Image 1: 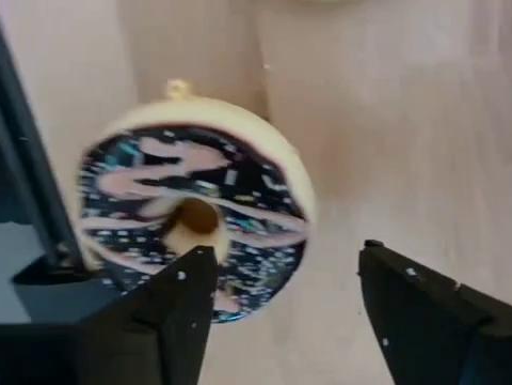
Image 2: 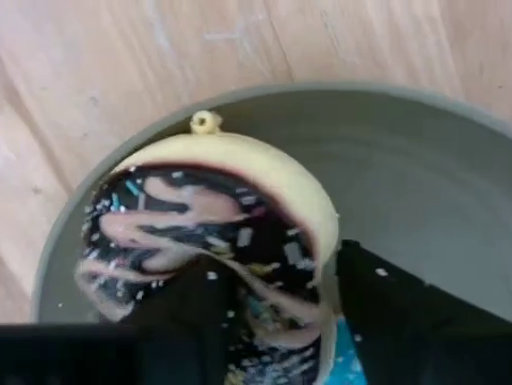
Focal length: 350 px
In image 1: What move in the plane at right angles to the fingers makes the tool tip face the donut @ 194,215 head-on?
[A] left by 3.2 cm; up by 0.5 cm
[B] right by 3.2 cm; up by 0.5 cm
[A]
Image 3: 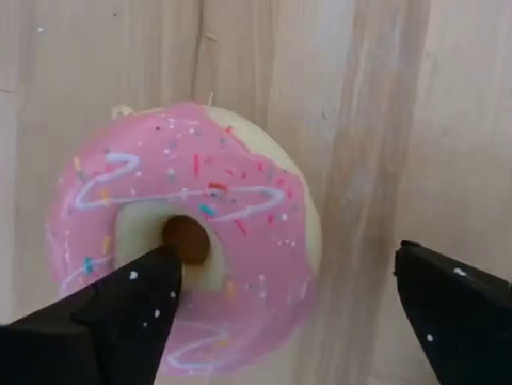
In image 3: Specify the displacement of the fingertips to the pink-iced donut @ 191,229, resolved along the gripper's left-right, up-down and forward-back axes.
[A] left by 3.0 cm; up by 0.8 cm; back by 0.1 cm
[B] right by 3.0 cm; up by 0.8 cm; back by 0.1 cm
[A]
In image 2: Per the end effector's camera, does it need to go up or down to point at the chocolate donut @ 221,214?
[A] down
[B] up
[B]
